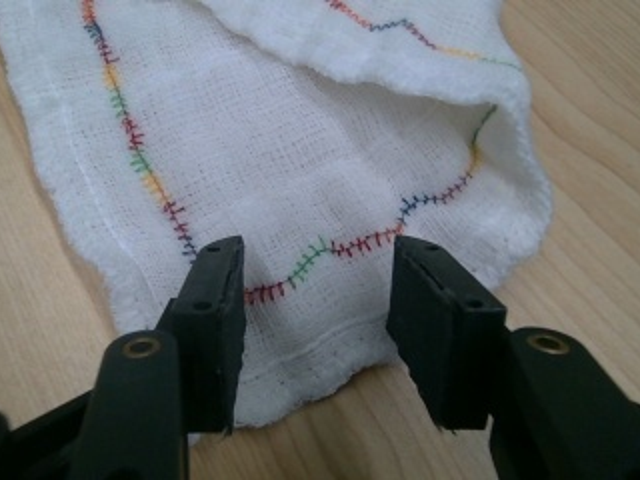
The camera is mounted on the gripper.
Question: Find the distance between pixel (25, 207) and pixel (421, 429). [centimeters]
Answer: 12.0 cm

Question: Find the distance between pixel (143, 339) and pixel (49, 289). [centimeters]
Answer: 6.1 cm

Question: Find the distance between pixel (583, 461) and pixel (547, 119). [centimeters]
Answer: 12.6 cm

